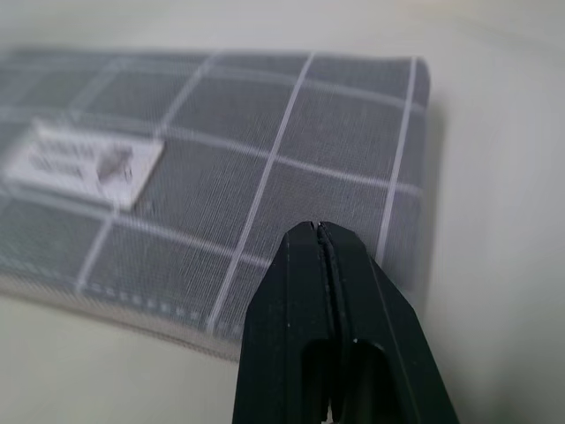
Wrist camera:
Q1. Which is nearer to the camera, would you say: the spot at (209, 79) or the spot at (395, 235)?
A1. spot at (395, 235)

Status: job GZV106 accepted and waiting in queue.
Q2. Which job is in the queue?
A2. Job GZV106 is in the queue.

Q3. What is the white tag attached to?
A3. The white tag is on the grey checked fabric item.

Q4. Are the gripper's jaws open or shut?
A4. The gripper's jaws are shut.

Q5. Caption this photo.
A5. A black gripper hovers by a grey checked fabric item on a pale surface.

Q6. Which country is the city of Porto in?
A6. Porto is in Portugal.

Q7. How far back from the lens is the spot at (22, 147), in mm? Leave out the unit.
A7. 126

